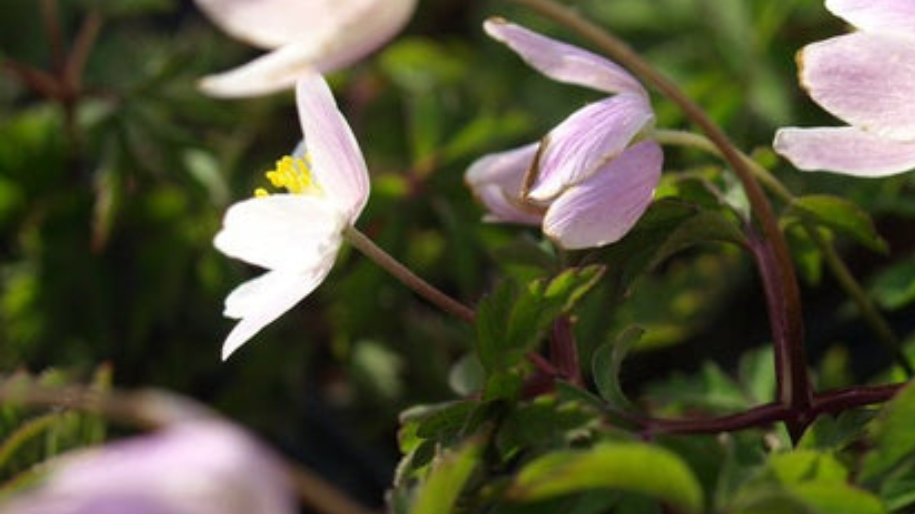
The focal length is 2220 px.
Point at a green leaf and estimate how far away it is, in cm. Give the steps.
Pixel: (613, 475)
Opposite edges: (522, 470), (695, 479)
Size in pixels = sqrt((695 - 522)**2 + (479 - 470)**2) = 173 px
Real size ~ 1.6 cm
Distance from the camera = focal length * real size / size in pixels = 2220 * 1.6 / 173 = 20.5 cm
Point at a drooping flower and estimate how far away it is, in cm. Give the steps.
Pixel: (294, 216)
Opposite edges: (225, 357), (332, 94)
Size in pixels = sqrt((332 - 225)**2 + (357 - 94)**2) = 284 px
Real size ~ 3.1 cm
Distance from the camera = focal length * real size / size in pixels = 2220 * 3.1 / 284 = 24.2 cm
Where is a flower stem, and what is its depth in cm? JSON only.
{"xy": [695, 116], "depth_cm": 24.9}
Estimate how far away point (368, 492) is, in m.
0.34
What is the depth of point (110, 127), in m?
0.33
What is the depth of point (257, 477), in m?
0.18
